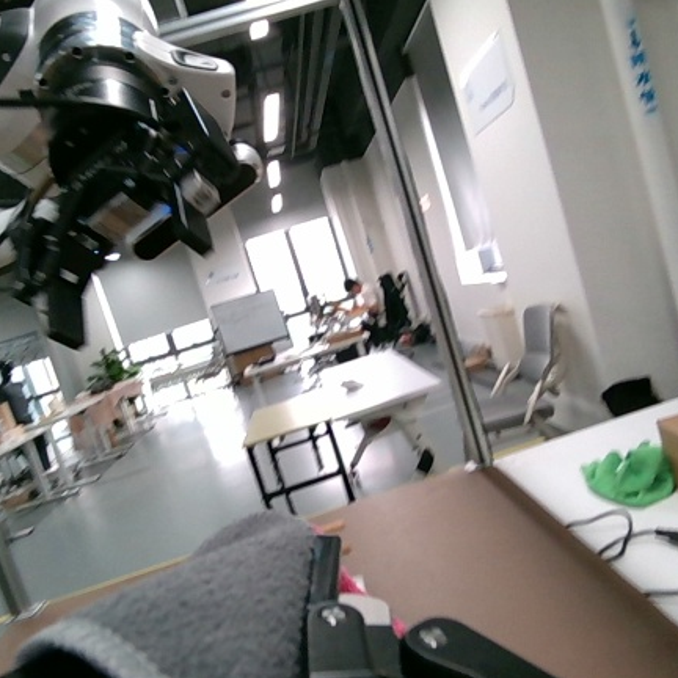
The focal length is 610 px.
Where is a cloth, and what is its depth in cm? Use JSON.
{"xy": [639, 477], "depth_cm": 108.4}
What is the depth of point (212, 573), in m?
0.123
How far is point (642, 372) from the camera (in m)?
2.708
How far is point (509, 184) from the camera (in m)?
3.059
